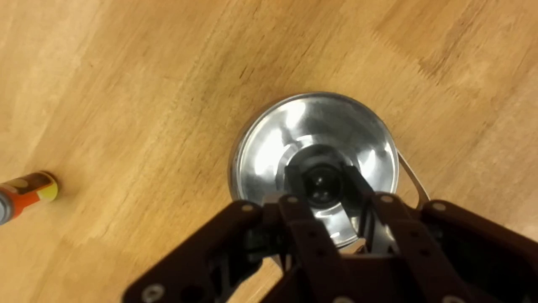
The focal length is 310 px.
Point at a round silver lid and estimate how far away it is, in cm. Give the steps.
Location: (320, 119)
Opposite edges: (234, 153), (392, 139)
Size in pixels = √((392 − 234)² + (153 − 139)²) = 159 px
Physical size ≈ 9.3 cm
Distance = focal length × physical size / size in pixels = 310 × 9.3 / 159 = 18.1 cm
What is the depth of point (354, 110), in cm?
17.6
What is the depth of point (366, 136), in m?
0.177
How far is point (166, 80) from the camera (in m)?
0.253
